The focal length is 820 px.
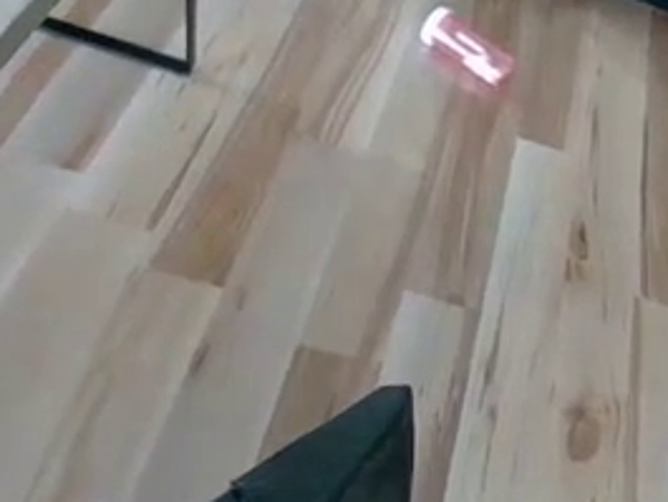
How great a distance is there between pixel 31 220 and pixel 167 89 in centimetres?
11.5

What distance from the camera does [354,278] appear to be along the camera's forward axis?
1.453 feet

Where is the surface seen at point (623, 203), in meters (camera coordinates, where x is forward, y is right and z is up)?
(0.500, 0.184, 0.031)

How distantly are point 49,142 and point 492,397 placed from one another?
26.9 cm

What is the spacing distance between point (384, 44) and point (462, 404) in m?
0.266

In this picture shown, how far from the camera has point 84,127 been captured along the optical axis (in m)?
0.483

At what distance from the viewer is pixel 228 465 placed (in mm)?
376

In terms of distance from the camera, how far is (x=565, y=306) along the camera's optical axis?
447 millimetres

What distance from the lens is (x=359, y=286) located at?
0.441 metres

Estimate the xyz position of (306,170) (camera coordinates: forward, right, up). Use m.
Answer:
(0.484, -0.013, 0.046)

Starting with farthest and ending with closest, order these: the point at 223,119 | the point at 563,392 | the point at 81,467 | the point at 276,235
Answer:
the point at 223,119
the point at 276,235
the point at 563,392
the point at 81,467

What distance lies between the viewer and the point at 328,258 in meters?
0.449

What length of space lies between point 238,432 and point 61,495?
74mm

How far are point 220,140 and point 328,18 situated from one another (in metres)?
0.134

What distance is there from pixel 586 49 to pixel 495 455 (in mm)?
337

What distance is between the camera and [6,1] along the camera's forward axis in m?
0.320

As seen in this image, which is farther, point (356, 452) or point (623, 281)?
point (623, 281)

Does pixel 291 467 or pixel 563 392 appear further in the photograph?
pixel 563 392

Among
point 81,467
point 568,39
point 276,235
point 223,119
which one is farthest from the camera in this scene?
point 568,39

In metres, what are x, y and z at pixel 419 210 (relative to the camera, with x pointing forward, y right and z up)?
(0.476, 0.051, 0.023)

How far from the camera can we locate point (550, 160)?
0.515m

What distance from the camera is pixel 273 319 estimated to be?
42.3cm

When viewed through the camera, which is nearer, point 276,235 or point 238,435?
point 238,435
